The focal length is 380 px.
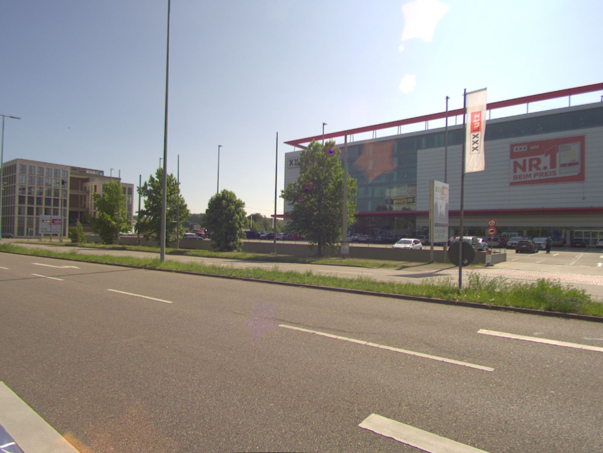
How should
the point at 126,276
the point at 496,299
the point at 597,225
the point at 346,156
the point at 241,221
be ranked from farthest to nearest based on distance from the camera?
the point at 597,225
the point at 241,221
the point at 346,156
the point at 126,276
the point at 496,299

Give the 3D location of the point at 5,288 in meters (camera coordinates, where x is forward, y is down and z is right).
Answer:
(9.70, 1.65, -8.06)

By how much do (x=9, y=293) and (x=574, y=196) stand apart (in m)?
83.8

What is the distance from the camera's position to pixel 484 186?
3142 inches

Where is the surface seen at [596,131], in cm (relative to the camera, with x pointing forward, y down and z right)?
(6951, -1604, 5133)

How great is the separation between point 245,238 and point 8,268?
26653mm

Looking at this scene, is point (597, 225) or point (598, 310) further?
point (597, 225)

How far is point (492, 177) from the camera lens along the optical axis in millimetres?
79008

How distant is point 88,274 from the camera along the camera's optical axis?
13.6 meters

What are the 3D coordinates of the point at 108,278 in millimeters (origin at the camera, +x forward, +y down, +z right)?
(12206, 1709, -6499)

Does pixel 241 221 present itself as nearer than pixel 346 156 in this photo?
No

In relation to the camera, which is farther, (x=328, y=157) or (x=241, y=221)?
(x=241, y=221)

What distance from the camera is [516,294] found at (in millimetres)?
8180

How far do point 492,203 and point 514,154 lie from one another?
395 inches

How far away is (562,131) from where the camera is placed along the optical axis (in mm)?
72533

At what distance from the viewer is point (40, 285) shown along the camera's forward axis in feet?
33.9

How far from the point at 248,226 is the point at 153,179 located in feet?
53.2

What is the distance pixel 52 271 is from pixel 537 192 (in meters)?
81.3

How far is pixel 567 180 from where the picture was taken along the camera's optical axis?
71617 mm

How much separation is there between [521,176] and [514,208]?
6.21 metres

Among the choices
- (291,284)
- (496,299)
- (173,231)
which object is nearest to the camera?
(496,299)

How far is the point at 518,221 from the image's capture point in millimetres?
76067

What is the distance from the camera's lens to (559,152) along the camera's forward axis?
72409 mm
